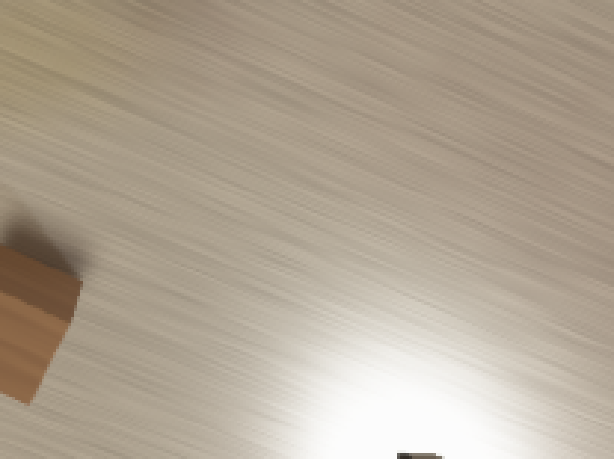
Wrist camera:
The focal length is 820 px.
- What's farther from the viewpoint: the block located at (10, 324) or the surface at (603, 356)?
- the surface at (603, 356)
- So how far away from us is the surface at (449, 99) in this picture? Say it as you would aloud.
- forty centimetres
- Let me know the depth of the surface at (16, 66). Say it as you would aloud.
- thirty-six centimetres
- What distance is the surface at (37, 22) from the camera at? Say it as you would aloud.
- thirty-six centimetres
